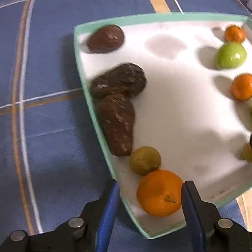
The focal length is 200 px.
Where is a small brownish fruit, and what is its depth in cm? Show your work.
Pixel: (145, 160)
Edges: (129, 167), (159, 153)
Apparent span = √((159 − 129)² + (167 − 153)²) = 33 px
Actual span ≈ 2.7 cm
Depth = focal length × actual span ÷ apparent span = 200 × 2.7 ÷ 33 = 16.4 cm
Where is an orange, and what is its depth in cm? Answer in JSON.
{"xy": [159, 193], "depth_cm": 14.3}
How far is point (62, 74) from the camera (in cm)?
20.4
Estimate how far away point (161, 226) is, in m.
0.162
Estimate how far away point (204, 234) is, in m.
0.071
